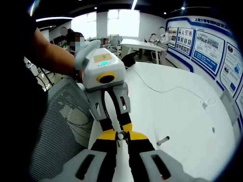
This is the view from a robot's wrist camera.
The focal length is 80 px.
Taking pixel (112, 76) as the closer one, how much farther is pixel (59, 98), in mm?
64 mm
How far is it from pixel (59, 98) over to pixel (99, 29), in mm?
4754 mm
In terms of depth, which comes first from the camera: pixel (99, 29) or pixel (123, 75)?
pixel (123, 75)
